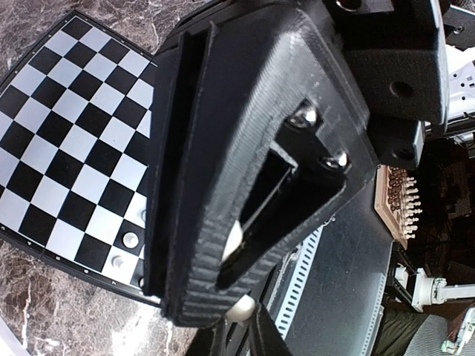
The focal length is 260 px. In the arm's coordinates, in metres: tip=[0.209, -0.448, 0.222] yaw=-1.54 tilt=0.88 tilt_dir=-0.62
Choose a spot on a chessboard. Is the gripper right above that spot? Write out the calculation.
Chessboard: pixel (76, 96)
Going straight down, the gripper lands at: (129, 267)
Error right in the picture ≈ -0.079 m
Error up in the picture ≈ 0.179 m
Picture right, in the arm's axes = (cos(yaw), sin(yaw)) = (cos(-1.54), sin(-1.54)) = (0.031, -1.000)
Picture up, in the arm's axes = (-sin(yaw), cos(yaw)) = (1.000, 0.031)
Move = error right × picture right + error up × picture up = -0.079 × (0.031, -1.000) + 0.179 × (1.000, 0.031) = (0.177, 0.085) m
Goal = tip + move = (0.209, -0.448) + (0.177, 0.085) = (0.386, -0.363) m
Distance to move = √(0.177² + 0.085²) = 0.196 m
Lined up (within 0.02 m)? 0.196 ≥ 0.02, so no
